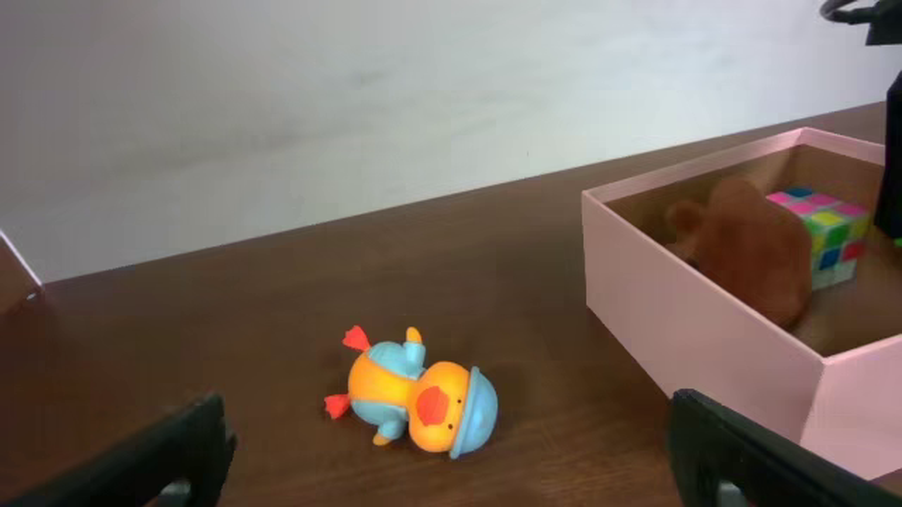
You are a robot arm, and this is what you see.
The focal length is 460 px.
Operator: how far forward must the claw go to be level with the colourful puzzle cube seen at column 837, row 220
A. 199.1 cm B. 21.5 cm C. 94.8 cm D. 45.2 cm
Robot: B.
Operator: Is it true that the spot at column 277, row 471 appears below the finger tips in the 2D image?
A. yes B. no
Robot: A.
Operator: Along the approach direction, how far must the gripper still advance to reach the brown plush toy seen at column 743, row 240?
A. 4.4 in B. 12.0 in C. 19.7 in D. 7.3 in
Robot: D.
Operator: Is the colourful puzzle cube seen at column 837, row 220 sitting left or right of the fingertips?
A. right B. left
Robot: A.
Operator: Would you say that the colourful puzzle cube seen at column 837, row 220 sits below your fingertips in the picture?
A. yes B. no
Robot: B.
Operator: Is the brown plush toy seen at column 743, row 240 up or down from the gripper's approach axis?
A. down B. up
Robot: A.
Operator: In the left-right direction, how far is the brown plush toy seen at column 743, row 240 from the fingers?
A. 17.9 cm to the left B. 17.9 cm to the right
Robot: B.
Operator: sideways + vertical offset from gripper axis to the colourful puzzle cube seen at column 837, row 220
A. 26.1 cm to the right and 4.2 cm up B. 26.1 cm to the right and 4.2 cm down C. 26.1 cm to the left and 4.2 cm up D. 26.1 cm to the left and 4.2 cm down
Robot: B.
